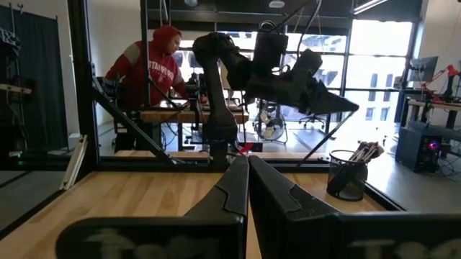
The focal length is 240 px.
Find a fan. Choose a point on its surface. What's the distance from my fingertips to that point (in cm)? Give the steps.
Where the fingertips would meet: at (251, 167), depth ≈ 10.9 cm
Fan: at (271, 121), depth ≈ 387.5 cm
Ahead = object depth − fingertip depth = 387.5 − 10.9 = 376.6 cm
Right of the fingertips ≈ 68.5 cm
Down from the fingertips ≈ -11.6 cm
Straight-line distance = √(ahead² + right² + down²) = √(376.6² + 68.5² + (-11.6)²) = 383.0 cm
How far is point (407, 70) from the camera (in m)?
3.697
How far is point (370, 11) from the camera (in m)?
4.125
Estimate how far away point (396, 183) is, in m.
2.513
